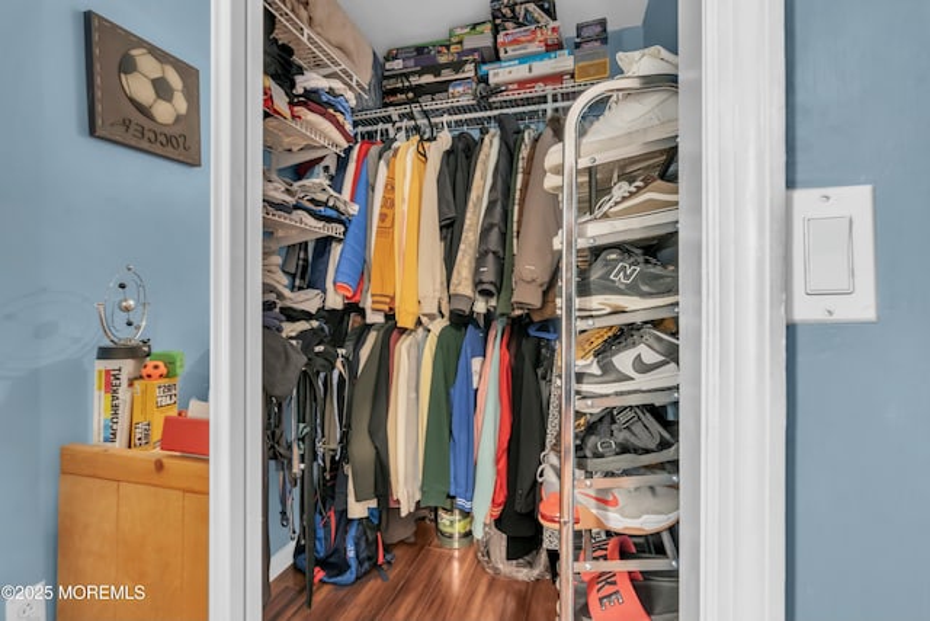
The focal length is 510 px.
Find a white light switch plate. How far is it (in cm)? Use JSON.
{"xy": [831, 255], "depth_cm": 45.8}
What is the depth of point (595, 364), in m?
0.895
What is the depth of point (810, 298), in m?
0.462
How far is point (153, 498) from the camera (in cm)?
89.5
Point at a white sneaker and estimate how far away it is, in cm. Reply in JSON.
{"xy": [625, 125], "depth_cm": 88.6}
